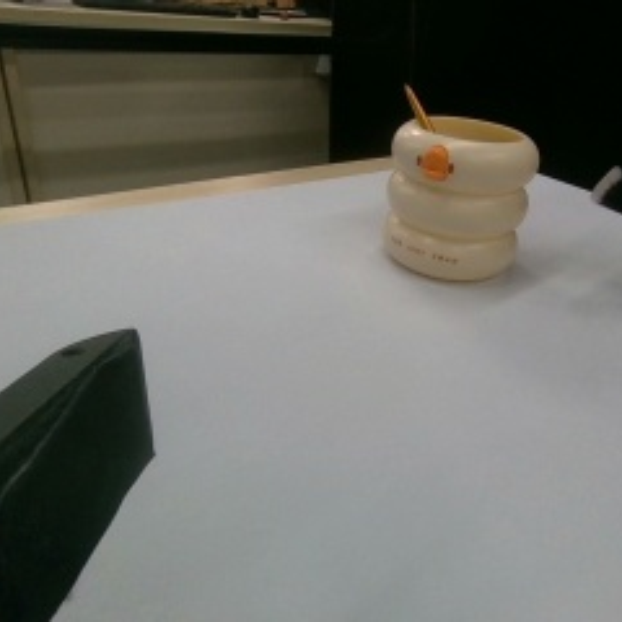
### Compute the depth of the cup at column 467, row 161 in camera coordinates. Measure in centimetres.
Somewhere near 35.4 cm.

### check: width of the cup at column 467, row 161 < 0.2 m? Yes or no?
Yes

